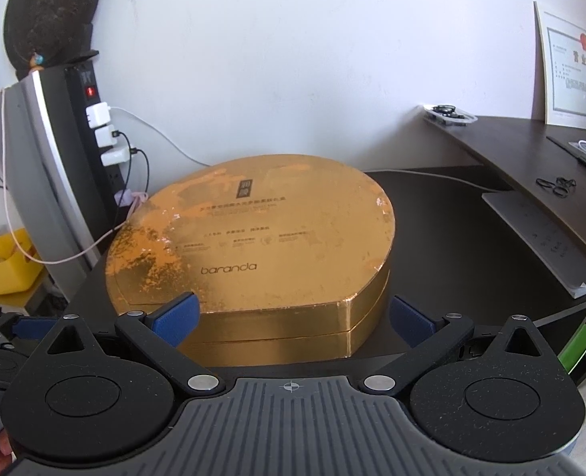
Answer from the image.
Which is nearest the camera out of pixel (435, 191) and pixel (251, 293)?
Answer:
Pixel (251, 293)
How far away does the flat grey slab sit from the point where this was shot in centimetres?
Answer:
About 40.0 cm
